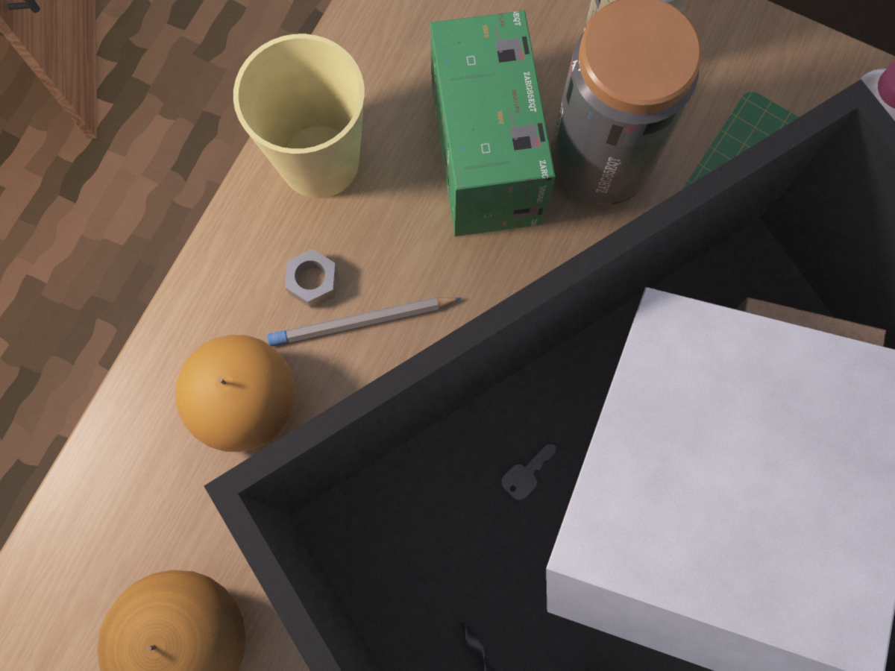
[INFO] farther target (the nut at 303,265, point 785,310): The nut at 303,265.
[INFO] farther target (the key at 526,475, the jar at 623,98): The key.
[INFO] distance camera to the box at 491,123: 61.4 centimetres.
[INFO] point 868,332 depth value: 57.4 centimetres.
[INFO] point 297,123 z distance from camera: 69.2 centimetres.
